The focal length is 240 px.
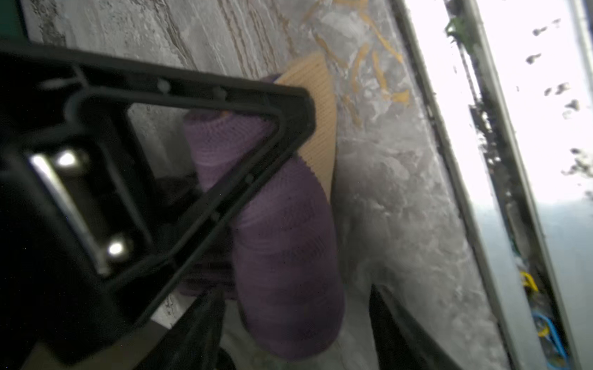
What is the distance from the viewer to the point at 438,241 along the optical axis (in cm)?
9.9

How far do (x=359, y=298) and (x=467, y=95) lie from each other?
0.097 m

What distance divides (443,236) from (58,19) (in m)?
0.250

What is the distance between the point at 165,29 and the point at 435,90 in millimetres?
130

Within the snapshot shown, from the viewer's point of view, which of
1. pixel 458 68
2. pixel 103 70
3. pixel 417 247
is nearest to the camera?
pixel 103 70

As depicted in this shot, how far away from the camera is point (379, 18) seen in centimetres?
8.1

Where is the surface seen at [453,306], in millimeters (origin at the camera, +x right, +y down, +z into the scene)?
(68, 49, 106)

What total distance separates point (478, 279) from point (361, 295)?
0.166 ft

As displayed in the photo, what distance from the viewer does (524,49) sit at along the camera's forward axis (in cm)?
6.9

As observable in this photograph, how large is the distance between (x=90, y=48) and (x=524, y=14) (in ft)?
0.704

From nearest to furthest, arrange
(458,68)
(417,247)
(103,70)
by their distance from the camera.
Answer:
1. (103,70)
2. (458,68)
3. (417,247)

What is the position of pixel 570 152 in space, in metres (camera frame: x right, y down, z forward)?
(0.086, -0.010, 0.073)

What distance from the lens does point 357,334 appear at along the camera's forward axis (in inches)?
5.21

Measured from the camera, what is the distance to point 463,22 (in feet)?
0.239

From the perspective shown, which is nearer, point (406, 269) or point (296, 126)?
point (296, 126)

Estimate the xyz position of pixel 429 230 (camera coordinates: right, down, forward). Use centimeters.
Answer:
(5.5, 1.7, 9.9)

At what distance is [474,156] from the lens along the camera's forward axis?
8.4 centimetres

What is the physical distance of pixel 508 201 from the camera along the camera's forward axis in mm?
85

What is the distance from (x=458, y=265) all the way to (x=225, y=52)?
135 mm

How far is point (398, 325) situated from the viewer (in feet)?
0.252

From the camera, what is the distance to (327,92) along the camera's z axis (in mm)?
94

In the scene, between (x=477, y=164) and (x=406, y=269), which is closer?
(x=477, y=164)

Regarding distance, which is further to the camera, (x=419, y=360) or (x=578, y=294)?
(x=578, y=294)
